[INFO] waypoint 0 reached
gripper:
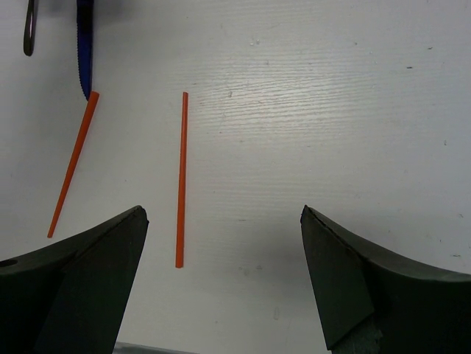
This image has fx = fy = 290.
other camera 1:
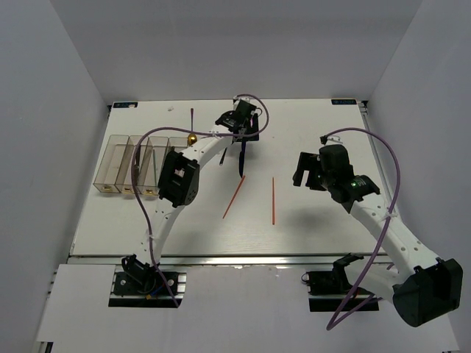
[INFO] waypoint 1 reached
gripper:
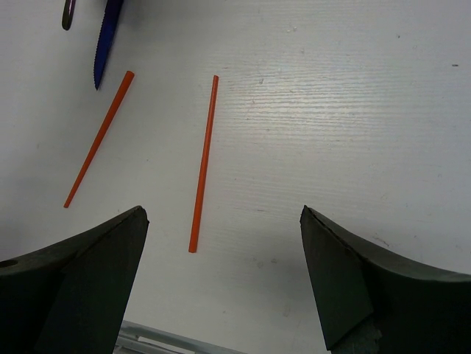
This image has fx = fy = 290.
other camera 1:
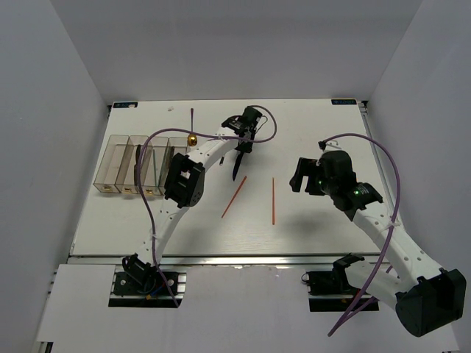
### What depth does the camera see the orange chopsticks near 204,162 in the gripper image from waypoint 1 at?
11.9 in

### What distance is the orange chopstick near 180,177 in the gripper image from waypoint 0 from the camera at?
12.1 in

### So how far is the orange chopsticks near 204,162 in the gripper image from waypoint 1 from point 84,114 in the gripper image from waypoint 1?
6.6 in

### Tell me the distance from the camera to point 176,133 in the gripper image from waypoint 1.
12.3 in

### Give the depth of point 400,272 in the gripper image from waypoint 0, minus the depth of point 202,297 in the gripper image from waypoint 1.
-9.7 in

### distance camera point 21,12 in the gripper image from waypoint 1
14.3 in

